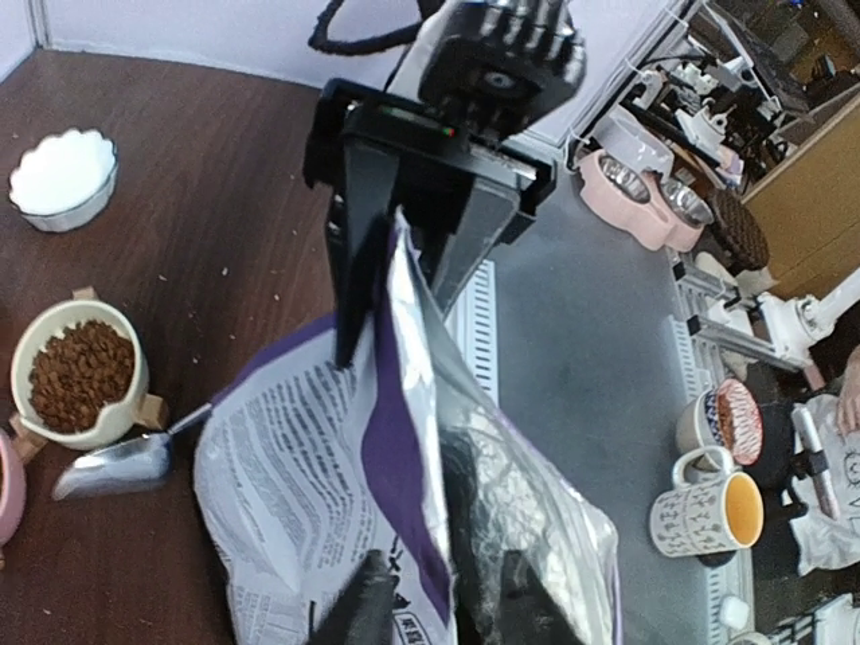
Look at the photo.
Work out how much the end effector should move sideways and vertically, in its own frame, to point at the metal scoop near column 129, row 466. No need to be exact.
26 cm to the left, 13 cm down
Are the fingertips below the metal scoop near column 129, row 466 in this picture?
Yes
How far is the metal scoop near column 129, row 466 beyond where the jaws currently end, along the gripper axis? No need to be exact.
Roughly 16 cm
